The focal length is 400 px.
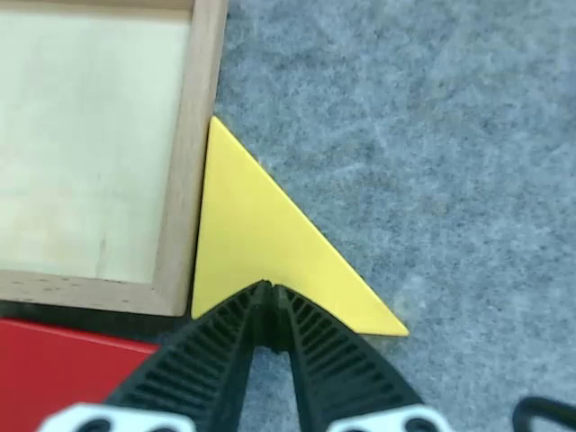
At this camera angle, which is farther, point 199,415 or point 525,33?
point 525,33

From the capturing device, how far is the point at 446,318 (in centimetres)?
13.3

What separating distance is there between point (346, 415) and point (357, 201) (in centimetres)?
7.6

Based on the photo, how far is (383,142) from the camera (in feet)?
0.468

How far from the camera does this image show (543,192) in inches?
5.44

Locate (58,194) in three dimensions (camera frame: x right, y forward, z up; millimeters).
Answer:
(-83, 140, 7)

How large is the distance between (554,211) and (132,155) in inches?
5.73

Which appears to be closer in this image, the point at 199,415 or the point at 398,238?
the point at 199,415

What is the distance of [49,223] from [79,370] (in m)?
0.050

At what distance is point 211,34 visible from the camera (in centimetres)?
14.2

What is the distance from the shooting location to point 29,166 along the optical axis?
14.3cm

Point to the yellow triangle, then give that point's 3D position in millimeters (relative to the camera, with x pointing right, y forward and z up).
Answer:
[252, 242], at (-15, 134, -9)

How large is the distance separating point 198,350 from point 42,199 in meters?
0.089

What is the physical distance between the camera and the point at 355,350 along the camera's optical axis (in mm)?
96

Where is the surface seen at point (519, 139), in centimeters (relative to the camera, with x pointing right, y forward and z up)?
(7.6, 14.1, 2.6)

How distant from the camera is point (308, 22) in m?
0.150

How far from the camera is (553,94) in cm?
14.3
